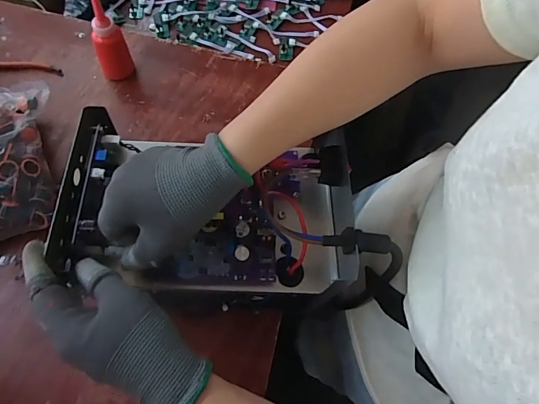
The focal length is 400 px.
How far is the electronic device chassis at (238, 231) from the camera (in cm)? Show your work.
Edge pixels: (49, 227), (359, 259)
Actual size ≈ 27.5 cm
Size in the image = √((359 − 49)² + (259 − 227)²) = 312 px
Distance = focal length × actual size ÷ size in the image = 400 × 27.5 ÷ 312 = 35.3 cm
